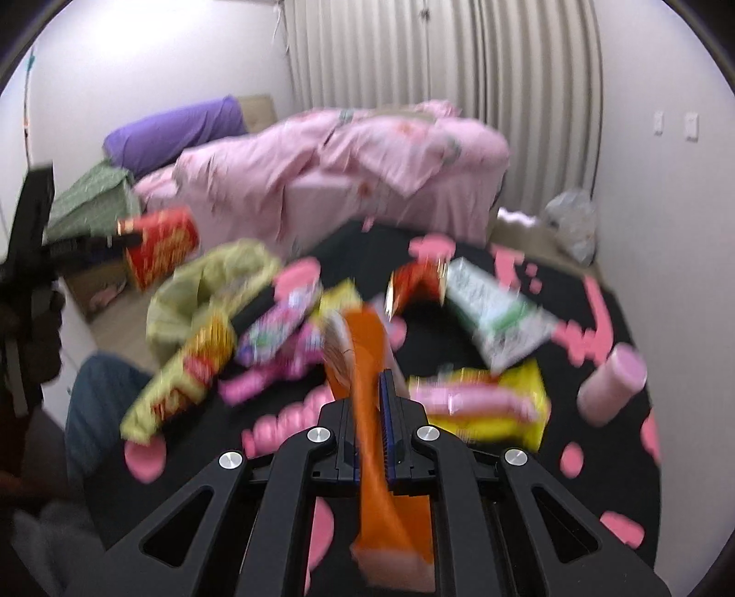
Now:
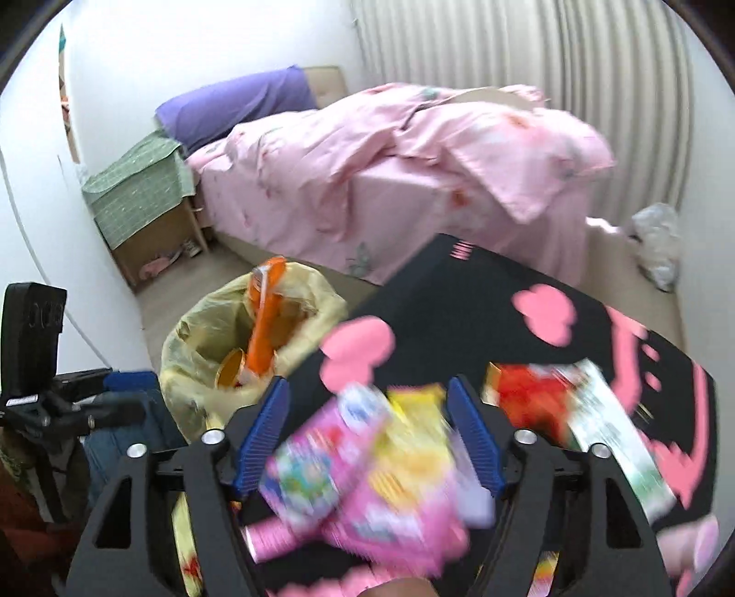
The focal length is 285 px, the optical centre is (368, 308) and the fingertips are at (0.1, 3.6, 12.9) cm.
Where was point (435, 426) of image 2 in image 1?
[351, 295]
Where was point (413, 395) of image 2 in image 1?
[336, 286]
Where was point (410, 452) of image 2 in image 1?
[337, 310]
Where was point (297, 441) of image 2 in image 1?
[261, 320]
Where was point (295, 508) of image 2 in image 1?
[263, 356]
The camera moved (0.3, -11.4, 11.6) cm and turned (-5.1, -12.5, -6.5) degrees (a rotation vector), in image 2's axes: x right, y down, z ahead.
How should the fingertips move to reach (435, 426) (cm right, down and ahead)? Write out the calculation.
Same point in image 1: (351, 295)
Lens distortion: small
Corrected for the turn = (351, 295) rotated by (5.1, 12.5, 6.5) degrees = (417, 271)
Parallax in y = 271 - 426 = -155 px
Pixels from centre = 271 - 308 = -37 px
Depth = (focal length * move down - pixels from centre * move ahead) / parallax = (285 * (-11.4) - (-37) * 11.6) / (-155) = (-3249 - (-429.2)) / (-155) = -2819.8 / (-155) = 18.2 cm
Right of the camera ~ 4.7 cm
Down from the camera ~ 8.2 cm
Offset = (right, down, depth) - fingertips = (4.7, 8.2, 18.2) - (0.1, 3.6, 12.9) = (4.6, 4.6, 5.3) cm
Between the fingers? no
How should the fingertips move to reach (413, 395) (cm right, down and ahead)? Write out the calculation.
Same point in image 1: (336, 286)
Lens distortion: small
Corrected for the turn = (336, 286) rotated by (5.1, 12.5, 6.5) degrees = (403, 260)
Parallax in y = 260 - 395 = -135 px
Pixels from centre = 260 - 308 = -48 px
Depth = (focal length * move down - pixels from centre * move ahead) / parallax = (285 * (-11.4) - (-48) * 11.6) / (-135) = (-3249 - (-556.8)) / (-135) = -2692.2 / (-135) = 19.9 cm
Right of the camera ~ 3.3 cm
Down from the camera ~ 6.3 cm
Offset = (right, down, depth) - fingertips = (3.3, 6.3, 19.9) - (0.1, 3.6, 12.9) = (3.2, 2.7, 7.0) cm
Between the fingers? no
